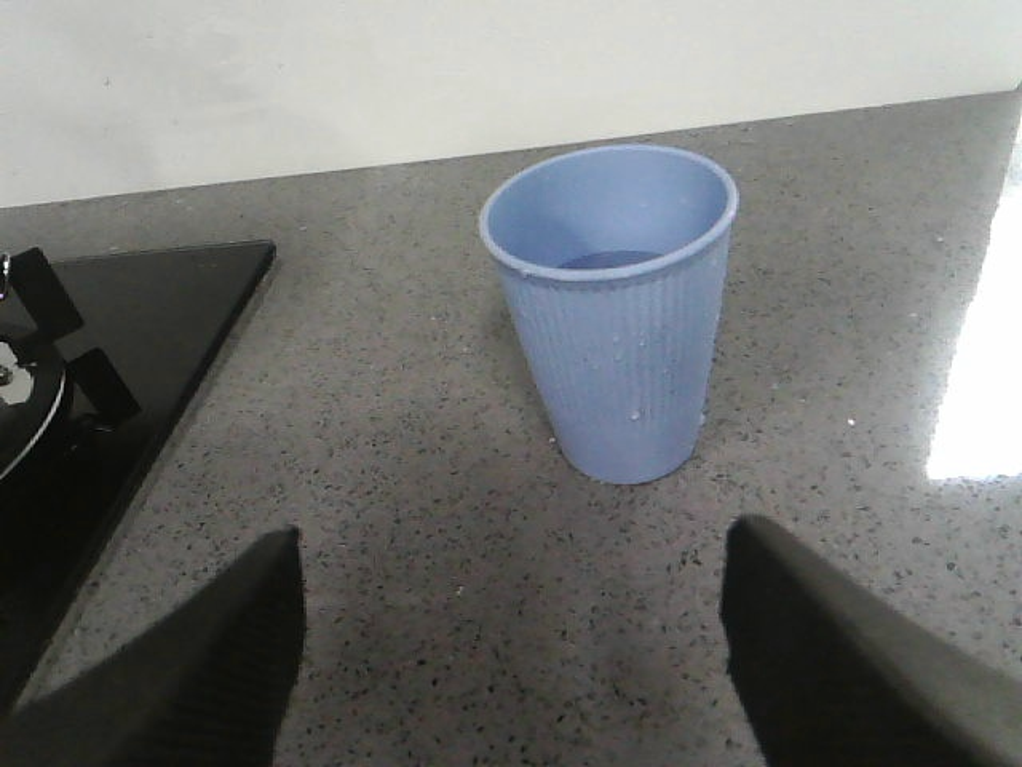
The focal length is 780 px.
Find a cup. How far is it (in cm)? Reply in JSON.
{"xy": [604, 238], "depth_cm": 30.1}
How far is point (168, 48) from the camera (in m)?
0.515
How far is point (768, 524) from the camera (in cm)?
10.8
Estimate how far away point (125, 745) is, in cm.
6.5
